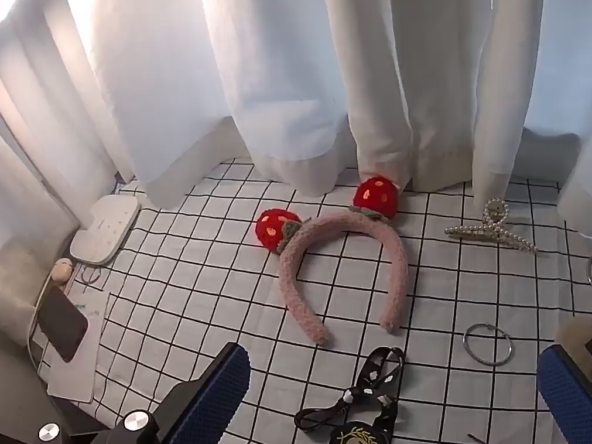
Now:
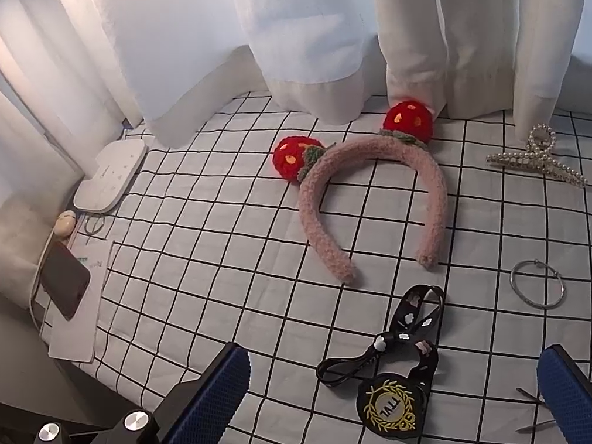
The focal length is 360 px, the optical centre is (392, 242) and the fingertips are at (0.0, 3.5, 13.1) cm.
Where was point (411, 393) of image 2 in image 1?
[375, 438]
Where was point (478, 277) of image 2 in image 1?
[434, 339]
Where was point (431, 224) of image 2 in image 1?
[394, 293]
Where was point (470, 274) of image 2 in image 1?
[427, 336]
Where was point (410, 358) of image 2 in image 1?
[374, 409]
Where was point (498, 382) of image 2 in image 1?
[452, 429]
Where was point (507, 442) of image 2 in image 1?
out of view
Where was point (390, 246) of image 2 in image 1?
[358, 312]
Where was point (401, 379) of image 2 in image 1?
[367, 426]
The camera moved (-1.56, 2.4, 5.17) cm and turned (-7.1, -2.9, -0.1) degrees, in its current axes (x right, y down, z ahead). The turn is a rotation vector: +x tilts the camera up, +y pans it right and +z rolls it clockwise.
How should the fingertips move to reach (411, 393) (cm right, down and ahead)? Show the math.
In image 1: (375, 438)
Lens distortion: too large to triangulate
Estimated depth: about 26.7 cm
Right of the camera: about 1.5 cm
Down from the camera: about 12.0 cm
From the fingertips = (right, down, depth) - fingertips = (1.5, 12.0, 26.7) - (0.0, 3.5, 13.1) = (1.5, 8.5, 13.6) cm
Would closing now pinch that exact spot? no
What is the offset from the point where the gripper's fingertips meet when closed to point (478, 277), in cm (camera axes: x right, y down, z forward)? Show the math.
In image 1: (434, 339)
Lens distortion: small
Without the rotation = (434, 339) rotated by (7.1, 2.9, 0.1) degrees = (451, 293)
Disparity in x = 451 - 478 = -27 px
Pixels from centre = 451 - 392 = 59 px
Depth = (focal length * move right - pixels from centre * move ahead) / disparity = (360 * (-1.56) - 59 * 5.17) / (-27) = (-561.6 - 305.03) / (-27) = -866.63 / (-27) = 32.1 cm
Right of the camera = (x - centre x) * depth / focal length = (478 - 392) * 32.1 / 360 = 7.7 cm
Down from the camera = (y - centre y) * depth / focal length = (277 - 242) * 32.1 / 360 = 3.1 cm
From the fingertips = (right, down, depth) - fingertips = (7.7, 3.1, 32.1) - (0.0, 3.5, 13.1) = (7.7, -0.4, 19.0) cm
Would closing now pinch that exact spot? no
